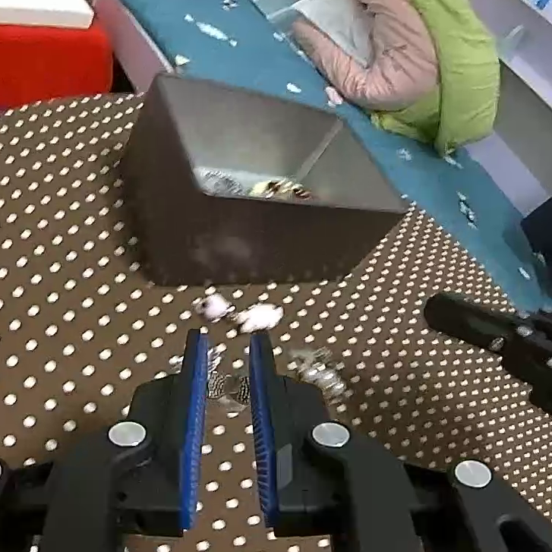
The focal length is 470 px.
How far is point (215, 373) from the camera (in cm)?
21.4
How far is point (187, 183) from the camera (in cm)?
19.7
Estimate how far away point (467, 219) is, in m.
1.204
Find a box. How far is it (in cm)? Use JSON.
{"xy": [203, 141], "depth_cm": 29.2}
